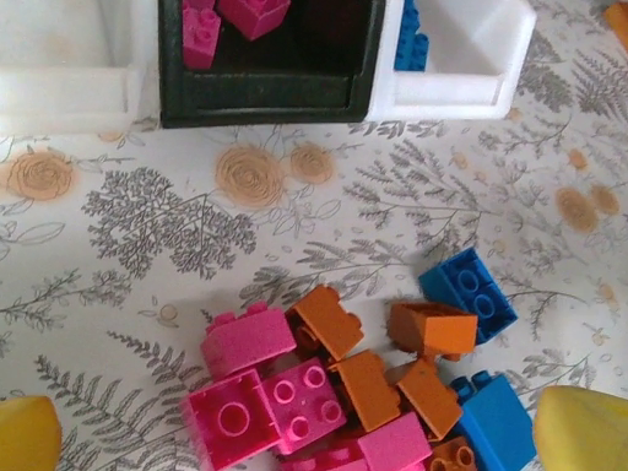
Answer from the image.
**If you pull the stray blue brick seen at (460, 282) toward the centre of the photo, on which side of it are you, right or left?**
left

**Which way should the camera pan to push the stray blue brick seen at (460, 282) further from the centre of the view, left or right?**
left

